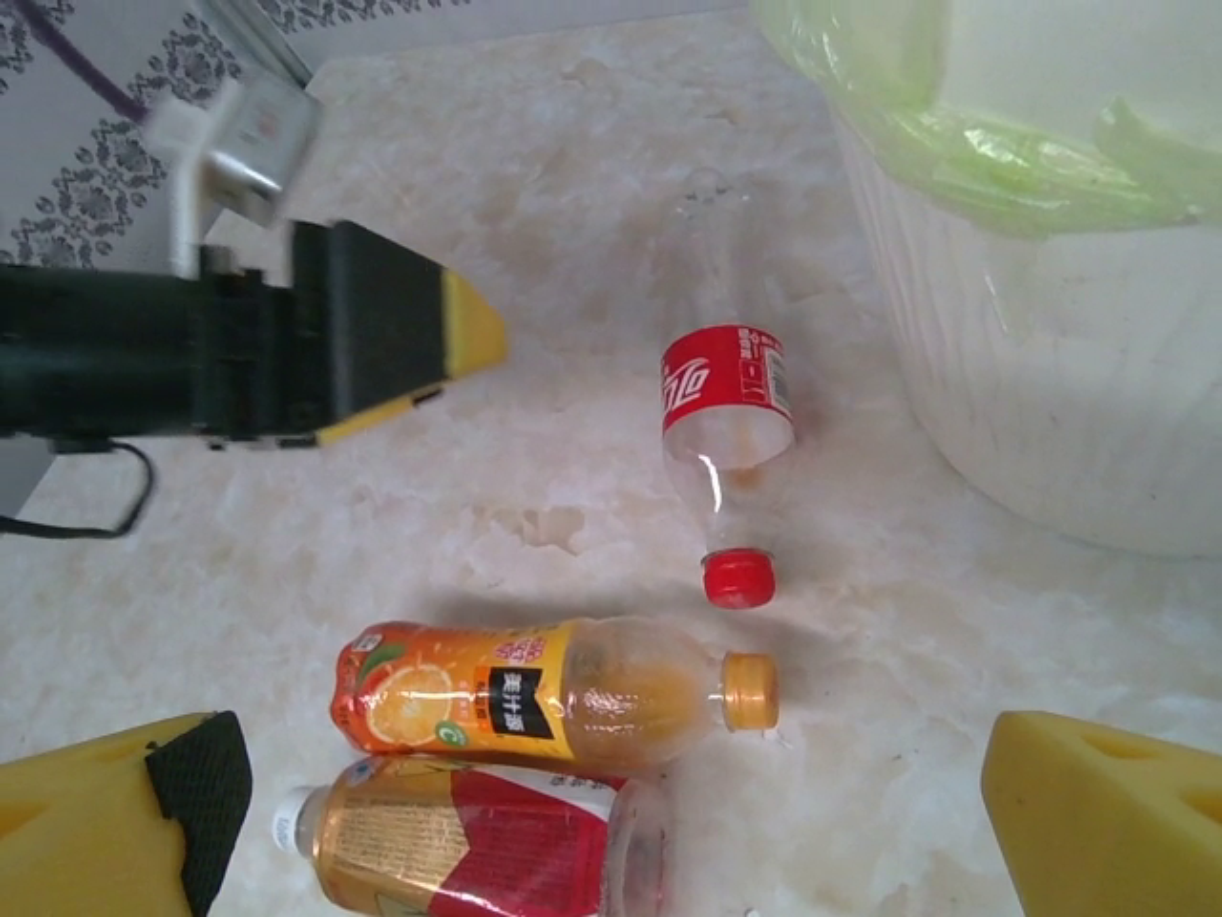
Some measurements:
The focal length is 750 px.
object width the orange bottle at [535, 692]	2.1 inches
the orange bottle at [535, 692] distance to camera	12.2 inches
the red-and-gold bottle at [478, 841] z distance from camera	11.2 inches
